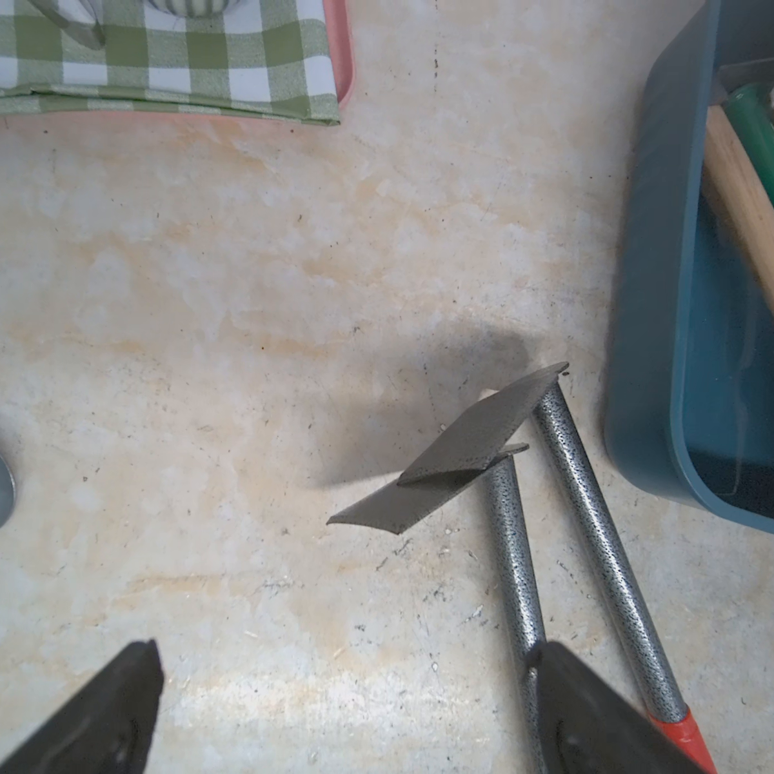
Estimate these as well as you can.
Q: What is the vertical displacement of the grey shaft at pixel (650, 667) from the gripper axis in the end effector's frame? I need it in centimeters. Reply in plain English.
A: 17.2 cm down in the tool frame.
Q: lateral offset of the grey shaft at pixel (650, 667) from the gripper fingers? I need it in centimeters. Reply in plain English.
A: Roughly 20.2 cm right for the grey shaft at pixel (650, 667).
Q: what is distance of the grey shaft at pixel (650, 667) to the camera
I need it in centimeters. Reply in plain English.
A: About 27.3 cm.
